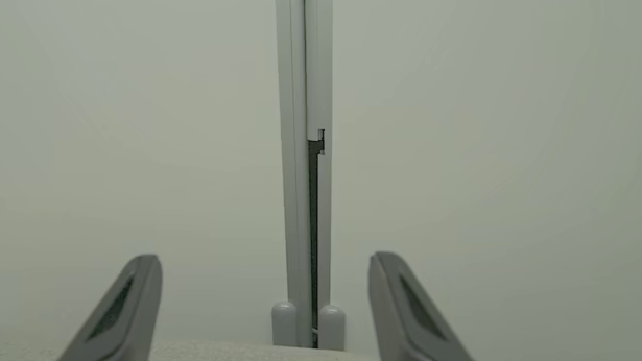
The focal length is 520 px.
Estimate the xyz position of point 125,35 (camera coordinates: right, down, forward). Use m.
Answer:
(-0.260, -0.193, 0.680)

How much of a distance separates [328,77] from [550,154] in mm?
283

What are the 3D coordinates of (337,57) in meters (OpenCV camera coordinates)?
(0.018, -0.150, 0.659)

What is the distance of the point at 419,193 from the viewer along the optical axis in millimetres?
692

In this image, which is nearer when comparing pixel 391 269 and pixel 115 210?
pixel 391 269

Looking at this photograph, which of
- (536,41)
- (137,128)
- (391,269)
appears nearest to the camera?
(391,269)

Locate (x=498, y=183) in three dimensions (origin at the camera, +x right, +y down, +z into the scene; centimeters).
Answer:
(21.8, 0.5, 67.8)

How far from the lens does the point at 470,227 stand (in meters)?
0.696

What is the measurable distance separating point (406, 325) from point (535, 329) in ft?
2.338

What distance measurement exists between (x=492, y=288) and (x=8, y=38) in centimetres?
75.0

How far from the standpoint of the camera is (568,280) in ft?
2.297

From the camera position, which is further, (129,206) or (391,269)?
(129,206)

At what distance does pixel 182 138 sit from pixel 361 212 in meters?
0.267

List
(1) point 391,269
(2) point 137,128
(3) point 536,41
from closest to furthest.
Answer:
(1) point 391,269 < (3) point 536,41 < (2) point 137,128

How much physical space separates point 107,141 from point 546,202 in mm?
592

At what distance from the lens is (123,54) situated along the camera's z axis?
2.251 feet

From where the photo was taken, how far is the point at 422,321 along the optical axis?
0.091 metres

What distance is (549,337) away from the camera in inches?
28.46

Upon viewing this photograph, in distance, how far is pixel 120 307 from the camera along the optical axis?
0.285ft

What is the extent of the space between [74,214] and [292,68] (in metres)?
0.402

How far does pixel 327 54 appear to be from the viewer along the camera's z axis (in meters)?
0.659

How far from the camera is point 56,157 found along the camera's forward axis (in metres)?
0.736

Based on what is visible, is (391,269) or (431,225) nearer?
(391,269)
